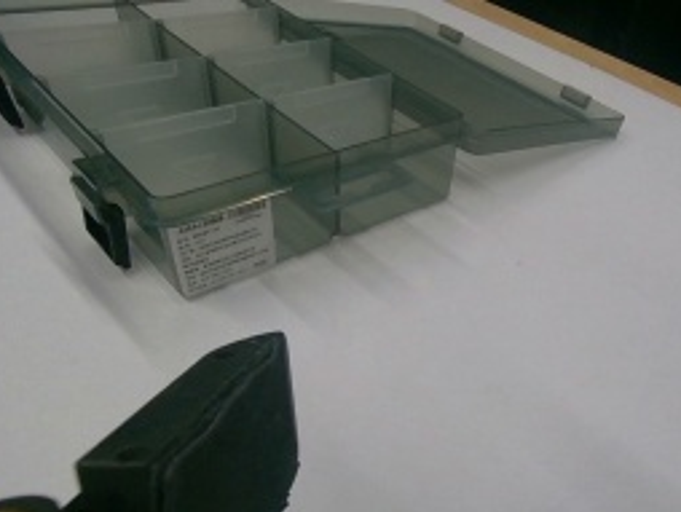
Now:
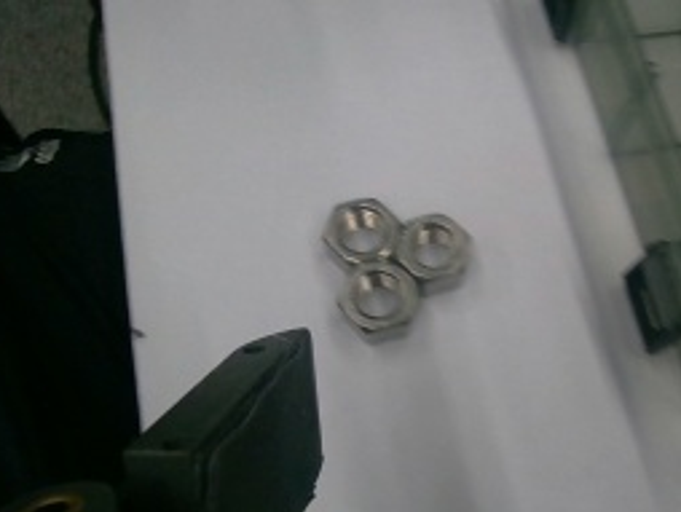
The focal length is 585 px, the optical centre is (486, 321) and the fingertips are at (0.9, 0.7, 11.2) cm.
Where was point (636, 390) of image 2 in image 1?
[123, 300]
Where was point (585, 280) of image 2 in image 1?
[58, 245]
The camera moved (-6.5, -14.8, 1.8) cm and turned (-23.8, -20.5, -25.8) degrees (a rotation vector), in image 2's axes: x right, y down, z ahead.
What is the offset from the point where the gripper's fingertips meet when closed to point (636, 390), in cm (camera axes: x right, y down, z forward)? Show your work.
Same point in image 1: (123, 300)
Lens distortion: small
Without the rotation = (123, 300) rotated by (23.8, 20.5, 25.8) degrees = (432, -55)
Parallax in y = -55 - 390 = -445 px
Pixels from centre = -55 - 321 = -376 px
Depth = (focal length * move down - pixels from centre * move ahead) / parallax = (585 * (-14.8) - (-376) * 1.8) / (-445) = (-8658 - (-676.8)) / (-445) = -7981.2 / (-445) = 17.9 cm
Right of the camera = (x - centre x) * depth / focal length = (636 - 486) * 17.9 / 585 = 4.6 cm
Down from the camera = (y - centre y) * depth / focal length = (390 - 321) * 17.9 / 585 = 2.1 cm
From the fingertips = (right, down, depth) - fingertips = (4.6, 2.1, 17.9) - (0.9, 0.7, 11.2) = (3.7, 1.4, 6.7) cm
Between the fingers? no
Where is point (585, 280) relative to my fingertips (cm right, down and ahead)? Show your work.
Same point in image 1: (58, 245)
Lens distortion: small
Without the rotation = (58, 245) rotated by (23.8, 20.5, 25.8) degrees = (394, -140)
Parallax in y = -140 - 280 = -420 px
Pixels from centre = -140 - 321 = -461 px
Depth = (focal length * move down - pixels from centre * move ahead) / parallax = (585 * (-14.8) - (-461) * 1.8) / (-420) = (-8658 - (-829.8)) / (-420) = -7828.2 / (-420) = 18.6 cm
Right of the camera = (x - centre x) * depth / focal length = (585 - 486) * 18.6 / 585 = 3.1 cm
Down from the camera = (y - centre y) * depth / focal length = (280 - 321) * 18.6 / 585 = -1.3 cm
From the fingertips = (right, down, depth) - fingertips = (3.1, -1.3, 18.6) - (0.9, 0.7, 11.2) = (2.2, -2.0, 7.4) cm
Between the fingers? no
